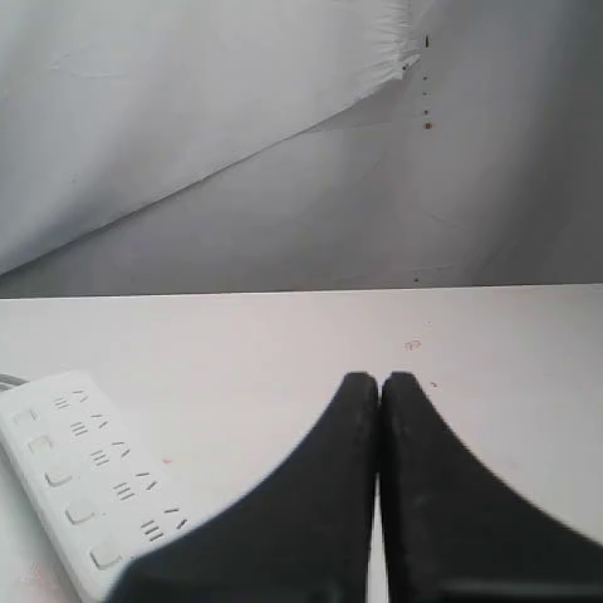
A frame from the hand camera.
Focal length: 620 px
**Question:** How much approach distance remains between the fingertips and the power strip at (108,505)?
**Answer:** approx. 0.196 meters

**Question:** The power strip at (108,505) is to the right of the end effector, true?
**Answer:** no

